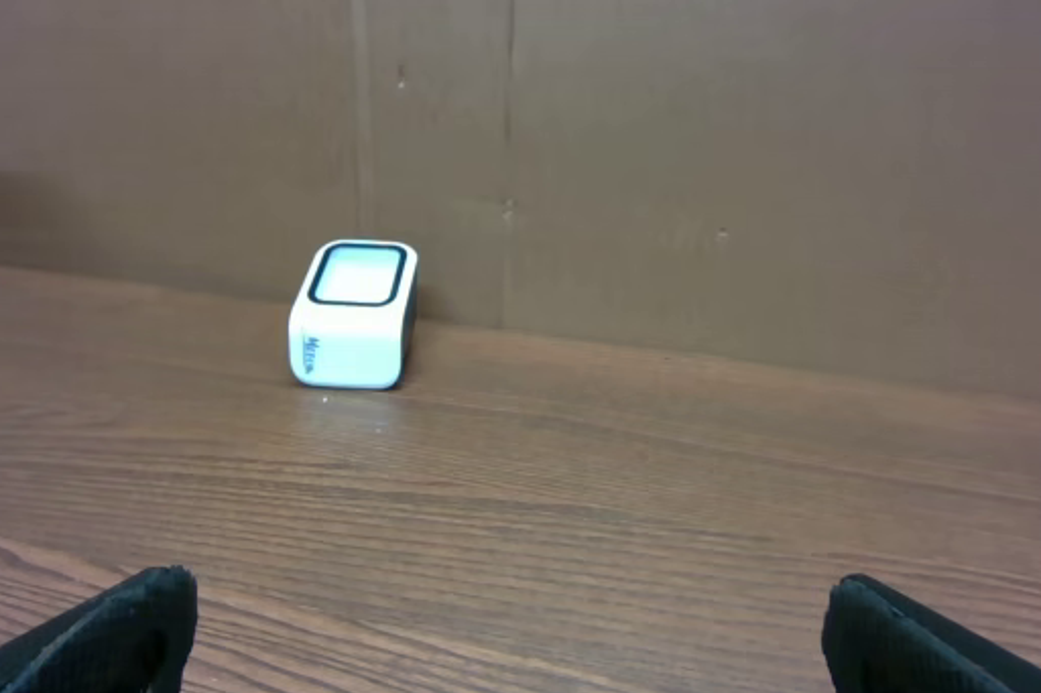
> how wide the white barcode scanner is?
about 9.6 centimetres
